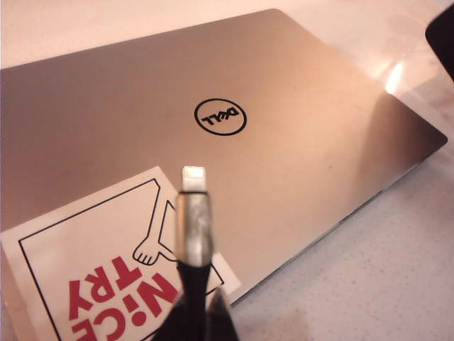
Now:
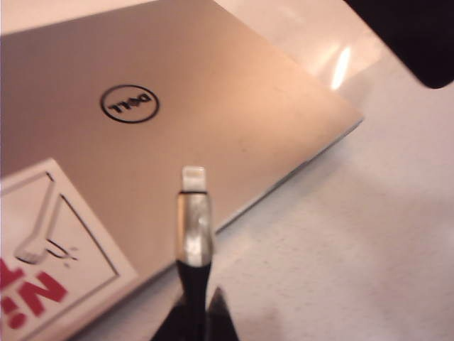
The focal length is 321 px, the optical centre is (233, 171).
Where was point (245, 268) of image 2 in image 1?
[334, 285]
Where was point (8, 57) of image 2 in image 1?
[111, 68]
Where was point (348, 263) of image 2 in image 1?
[436, 289]
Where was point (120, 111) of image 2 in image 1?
[212, 124]
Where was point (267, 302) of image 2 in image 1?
[357, 322]
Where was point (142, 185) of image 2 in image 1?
[238, 197]
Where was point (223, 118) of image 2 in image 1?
[307, 135]
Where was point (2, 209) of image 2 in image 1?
[118, 212]
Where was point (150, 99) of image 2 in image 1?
[237, 113]
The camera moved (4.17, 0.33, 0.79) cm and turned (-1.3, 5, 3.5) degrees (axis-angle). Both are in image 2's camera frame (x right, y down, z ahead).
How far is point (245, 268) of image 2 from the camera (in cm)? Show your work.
Same point in image 1: (334, 285)
Lens distortion: small
With the camera's turn undone = (334, 285) rotated by (1.3, -5, -3.5) degrees = (310, 269)
Disparity in x = 310 - 245 = 65 px
Pixels from centre = 310 - 233 = 77 px
Depth = (focal length * move right - pixels from centre * move ahead) / disparity = (321 * 4.17 - 77 * 0.79) / 65 = (1338.57 - 60.83) / 65 = 1277.74 / 65 = 19.7 cm
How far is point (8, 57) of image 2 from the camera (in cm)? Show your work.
Same point in image 1: (111, 68)
Lens distortion: small
With the camera's turn undone = (111, 68) rotated by (1.3, -5, -3.5) degrees = (70, 65)
Disparity in x = 70 - 8 = 62 px
Pixels from centre = 70 - 233 = -163 px
Depth = (focal length * move right - pixels from centre * move ahead) / disparity = (321 * 4.17 - (-163) * 0.79) / 62 = (1338.57 - (-128.77)) / 62 = 1467.34 / 62 = 23.7 cm
